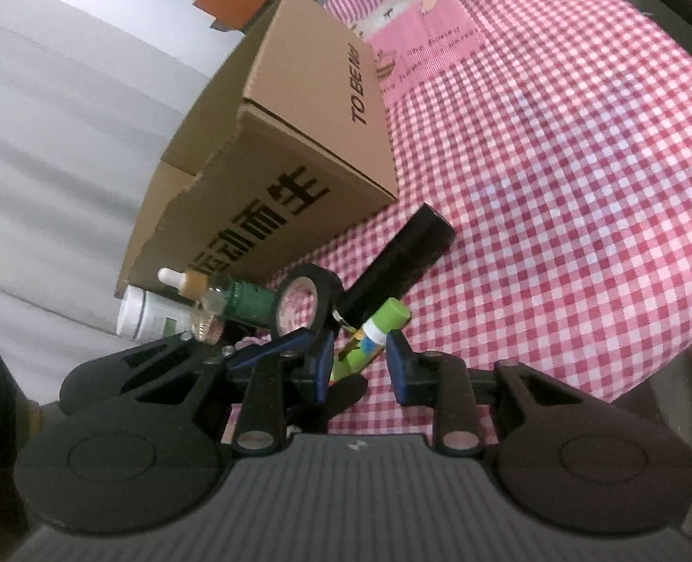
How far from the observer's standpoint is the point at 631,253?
10.1 cm

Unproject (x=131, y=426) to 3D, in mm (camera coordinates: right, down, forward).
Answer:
(-42, 29, 55)

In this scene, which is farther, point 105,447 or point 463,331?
point 463,331

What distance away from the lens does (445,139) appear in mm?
195

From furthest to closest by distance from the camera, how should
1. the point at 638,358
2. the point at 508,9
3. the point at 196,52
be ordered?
the point at 196,52, the point at 508,9, the point at 638,358

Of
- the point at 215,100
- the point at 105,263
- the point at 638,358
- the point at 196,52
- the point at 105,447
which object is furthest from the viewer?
the point at 196,52

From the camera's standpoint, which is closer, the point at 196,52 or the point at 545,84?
the point at 545,84

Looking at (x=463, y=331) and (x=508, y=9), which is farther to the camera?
(x=508, y=9)

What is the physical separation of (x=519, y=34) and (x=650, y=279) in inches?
7.01

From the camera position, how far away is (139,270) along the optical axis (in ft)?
0.894

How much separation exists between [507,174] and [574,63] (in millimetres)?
82

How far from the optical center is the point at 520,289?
0.136m

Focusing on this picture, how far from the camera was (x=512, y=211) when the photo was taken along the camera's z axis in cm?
14.9

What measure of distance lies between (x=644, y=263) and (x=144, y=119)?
1741 millimetres

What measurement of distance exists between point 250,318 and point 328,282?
76 millimetres

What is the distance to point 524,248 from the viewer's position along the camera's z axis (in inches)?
5.49

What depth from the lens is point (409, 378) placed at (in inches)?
3.77

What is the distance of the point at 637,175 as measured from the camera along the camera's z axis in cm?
10.3

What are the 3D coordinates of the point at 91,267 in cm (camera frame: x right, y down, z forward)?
(-94.3, -3.2, 104.4)

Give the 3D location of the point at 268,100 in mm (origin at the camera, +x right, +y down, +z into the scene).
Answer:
(-40, -91, 158)

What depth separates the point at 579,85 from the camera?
0.425ft

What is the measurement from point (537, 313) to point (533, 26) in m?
0.187

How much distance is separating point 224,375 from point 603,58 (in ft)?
0.733
